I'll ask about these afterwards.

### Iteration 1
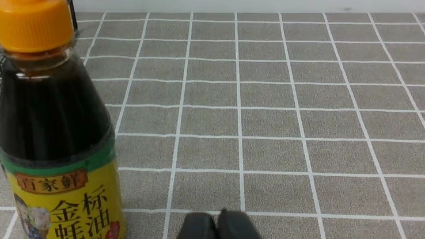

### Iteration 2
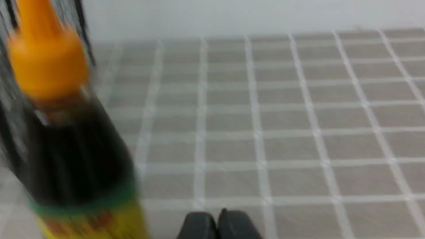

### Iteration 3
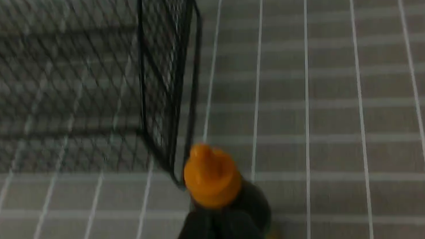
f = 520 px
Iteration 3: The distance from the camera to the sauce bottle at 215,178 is 30.3 cm.
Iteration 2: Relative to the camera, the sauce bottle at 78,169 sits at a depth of 24.0 cm.
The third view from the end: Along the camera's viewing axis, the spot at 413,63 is 50.3 cm out.
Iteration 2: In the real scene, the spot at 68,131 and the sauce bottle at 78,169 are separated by 1.9 cm, point to point.
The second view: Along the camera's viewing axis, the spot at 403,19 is 58.4 cm out.
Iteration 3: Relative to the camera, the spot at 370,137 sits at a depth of 46.2 cm.
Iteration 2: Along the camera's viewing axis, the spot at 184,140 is 43.8 cm out.
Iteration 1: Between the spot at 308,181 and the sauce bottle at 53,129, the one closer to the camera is the sauce bottle at 53,129.
